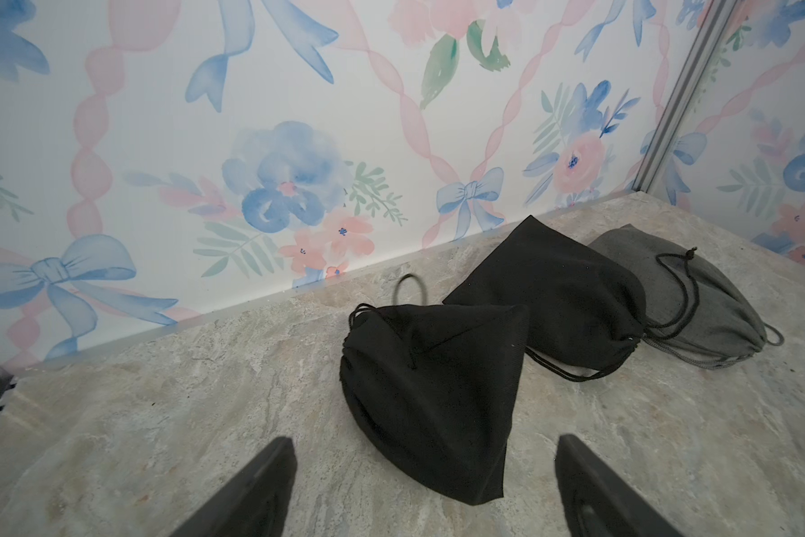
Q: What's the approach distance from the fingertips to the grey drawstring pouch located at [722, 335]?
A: About 22.9cm, forward only.
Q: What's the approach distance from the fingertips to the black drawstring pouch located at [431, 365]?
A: About 15.4cm, forward only.
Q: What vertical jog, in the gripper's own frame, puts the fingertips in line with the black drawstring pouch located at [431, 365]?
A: Move the gripper 10.9cm down.
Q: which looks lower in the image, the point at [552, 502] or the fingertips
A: In the image, the point at [552, 502] appears lower than the fingertips.
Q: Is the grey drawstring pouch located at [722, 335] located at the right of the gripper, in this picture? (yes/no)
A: Yes.
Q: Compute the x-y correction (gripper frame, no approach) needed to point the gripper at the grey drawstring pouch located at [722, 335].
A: Shift 35.4cm right and 13.4cm down.
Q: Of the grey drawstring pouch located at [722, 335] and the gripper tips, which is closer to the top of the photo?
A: The grey drawstring pouch located at [722, 335] is nearer the top of the photo than the gripper tips.
